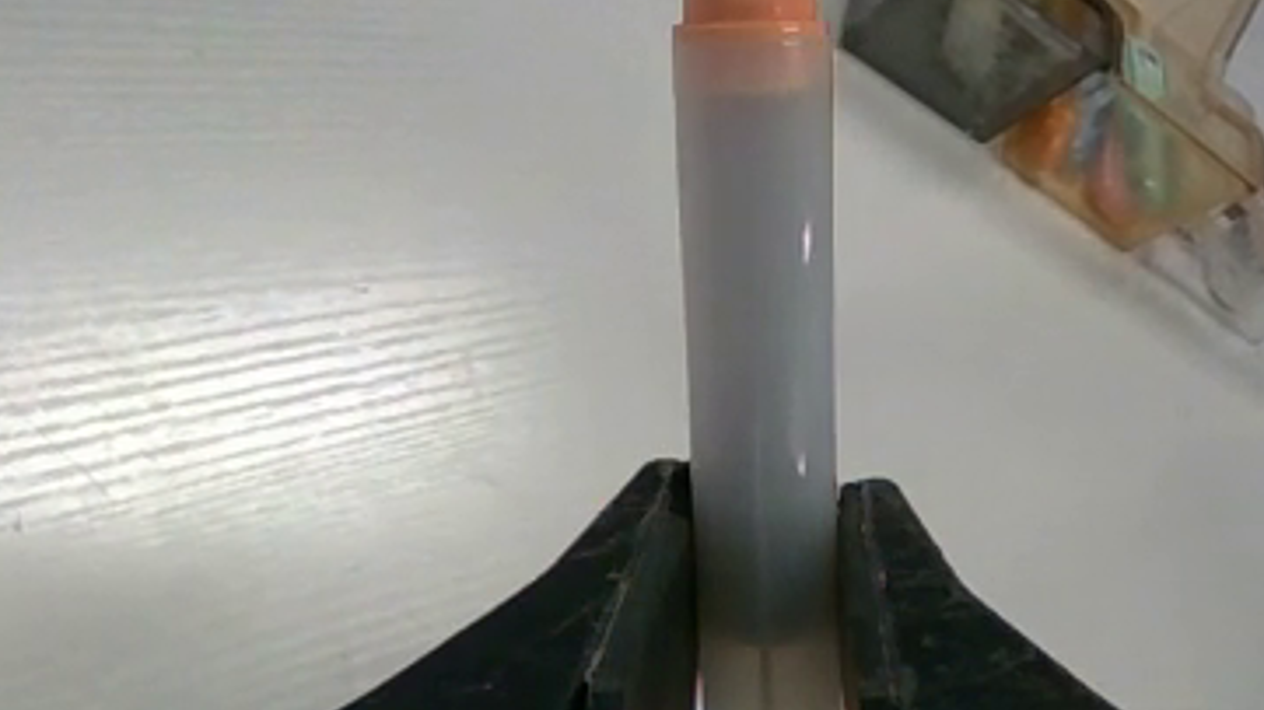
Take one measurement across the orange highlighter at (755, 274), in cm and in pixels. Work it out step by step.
Physical size: about 1.3 cm
Edge pixels: (683, 275), (830, 273)
Size in pixels = sqrt((830 - 683)^2 + (275 - 273)^2) = 147 px
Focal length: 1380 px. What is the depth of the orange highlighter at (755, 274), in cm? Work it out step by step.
Distance from the camera = focal length * physical size / size in pixels = 1380 * 1.3 / 147 = 12.2 cm
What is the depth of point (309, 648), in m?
0.298
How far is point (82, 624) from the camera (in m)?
0.271
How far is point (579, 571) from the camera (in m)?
0.108
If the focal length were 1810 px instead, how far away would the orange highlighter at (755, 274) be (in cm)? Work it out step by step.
Distance from the camera = focal length * physical size / size in pixels = 1810 * 1.3 / 147 = 16.0 cm
